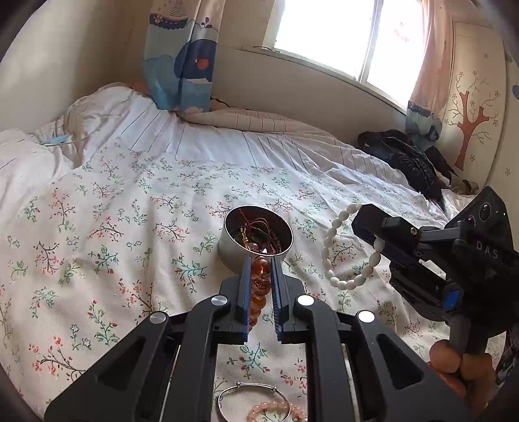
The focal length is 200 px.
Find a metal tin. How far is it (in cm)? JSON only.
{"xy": [231, 252], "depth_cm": 24.9}
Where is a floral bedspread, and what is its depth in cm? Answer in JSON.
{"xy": [116, 243], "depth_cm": 21.9}
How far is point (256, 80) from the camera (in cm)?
88.1
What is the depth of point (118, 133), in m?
0.435
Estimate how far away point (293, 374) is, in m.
0.152
